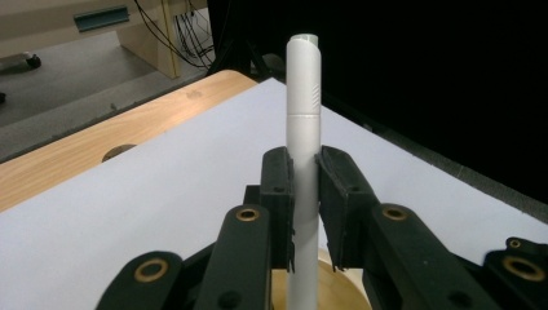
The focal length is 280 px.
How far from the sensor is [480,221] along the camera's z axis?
29.3cm

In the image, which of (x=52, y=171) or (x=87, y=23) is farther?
(x=87, y=23)

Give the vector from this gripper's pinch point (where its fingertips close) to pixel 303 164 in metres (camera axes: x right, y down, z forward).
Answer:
(0.000, -0.004, -0.016)

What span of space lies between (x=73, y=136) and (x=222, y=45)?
3.482ft

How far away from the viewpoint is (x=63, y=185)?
28.7 centimetres

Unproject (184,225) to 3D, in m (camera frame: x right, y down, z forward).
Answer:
(-0.086, 0.067, 0.266)

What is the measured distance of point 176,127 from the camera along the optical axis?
0.36 metres

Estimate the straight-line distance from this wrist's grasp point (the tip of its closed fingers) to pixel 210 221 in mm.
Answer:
182

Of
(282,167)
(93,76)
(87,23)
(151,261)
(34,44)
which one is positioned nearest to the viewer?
(151,261)

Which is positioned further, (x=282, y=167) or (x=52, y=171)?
(x=52, y=171)

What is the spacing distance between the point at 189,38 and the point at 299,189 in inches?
69.55

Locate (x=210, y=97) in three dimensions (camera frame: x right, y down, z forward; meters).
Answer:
(-0.103, -0.092, 0.447)

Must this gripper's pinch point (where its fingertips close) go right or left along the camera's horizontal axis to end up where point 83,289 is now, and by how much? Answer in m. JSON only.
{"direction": "left", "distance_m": 0.161}

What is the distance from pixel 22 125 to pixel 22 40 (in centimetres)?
38.8

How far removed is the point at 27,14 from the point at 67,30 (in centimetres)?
12.4

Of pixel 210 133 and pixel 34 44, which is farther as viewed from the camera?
pixel 34 44

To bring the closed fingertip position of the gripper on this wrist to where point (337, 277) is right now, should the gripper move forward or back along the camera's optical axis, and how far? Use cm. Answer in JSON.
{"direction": "forward", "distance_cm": 5.0}

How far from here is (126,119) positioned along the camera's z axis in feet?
1.30

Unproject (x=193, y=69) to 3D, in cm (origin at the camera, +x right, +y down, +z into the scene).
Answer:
(-47.1, -50.1, 162.6)

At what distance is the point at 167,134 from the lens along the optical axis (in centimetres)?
35.0

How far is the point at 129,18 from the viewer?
1264mm

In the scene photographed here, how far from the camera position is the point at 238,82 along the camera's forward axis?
1.595ft

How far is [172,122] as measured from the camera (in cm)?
40.0

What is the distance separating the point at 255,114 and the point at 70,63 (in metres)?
1.71

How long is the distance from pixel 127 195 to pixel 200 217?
8.1 cm

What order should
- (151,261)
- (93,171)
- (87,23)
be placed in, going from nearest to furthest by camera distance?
(151,261)
(93,171)
(87,23)

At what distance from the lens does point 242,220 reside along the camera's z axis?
0.226 feet
